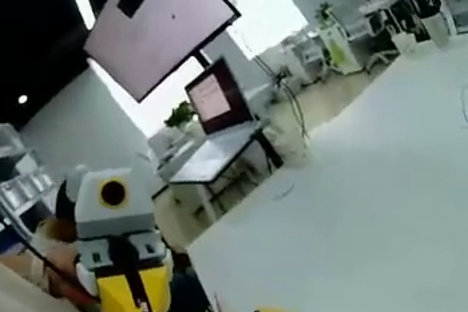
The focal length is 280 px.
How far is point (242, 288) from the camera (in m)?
0.469
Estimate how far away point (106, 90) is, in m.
4.072
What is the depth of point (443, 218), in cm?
28.0
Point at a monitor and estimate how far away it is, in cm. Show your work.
Pixel: (218, 102)
Opposite edges: (203, 71), (230, 126)
Apparent size = √((230 − 203)² + (126 − 71)²) = 61 px
Actual size ≈ 21.5 cm
Depth = focal length × actual size / apparent size = 280 × 21.5 / 61 = 98.7 cm
